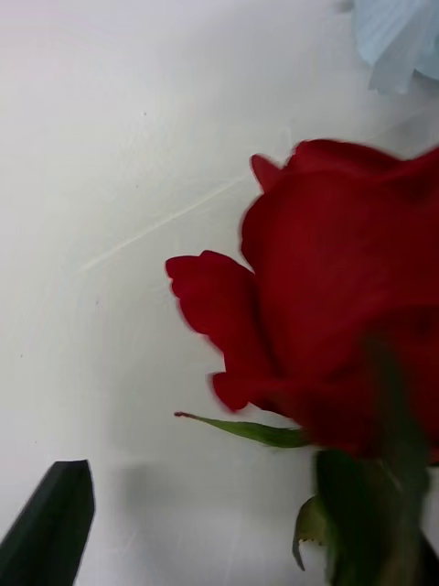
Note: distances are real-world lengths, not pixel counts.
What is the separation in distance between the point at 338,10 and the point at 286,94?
35mm

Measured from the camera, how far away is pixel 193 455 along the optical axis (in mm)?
121

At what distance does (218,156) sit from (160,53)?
0.048 m

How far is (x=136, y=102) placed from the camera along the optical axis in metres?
0.135

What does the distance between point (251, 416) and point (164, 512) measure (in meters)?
0.045

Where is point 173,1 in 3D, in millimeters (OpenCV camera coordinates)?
(-17, -112, 136)

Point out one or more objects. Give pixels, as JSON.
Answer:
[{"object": "bloom", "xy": [347, 301]}]

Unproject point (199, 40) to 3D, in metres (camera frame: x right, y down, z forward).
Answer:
(-0.007, -0.094, 0.133)

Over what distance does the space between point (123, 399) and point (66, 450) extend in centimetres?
2.9

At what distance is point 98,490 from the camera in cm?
12.5

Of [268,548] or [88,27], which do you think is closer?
[268,548]

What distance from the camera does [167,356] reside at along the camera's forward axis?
0.125m

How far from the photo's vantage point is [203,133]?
13.0 cm

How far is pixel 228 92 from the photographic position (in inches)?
5.09

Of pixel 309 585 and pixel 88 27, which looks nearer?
pixel 309 585

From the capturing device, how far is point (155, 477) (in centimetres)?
12.3

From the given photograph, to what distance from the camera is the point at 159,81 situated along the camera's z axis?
0.440ft

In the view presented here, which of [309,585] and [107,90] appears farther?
[107,90]
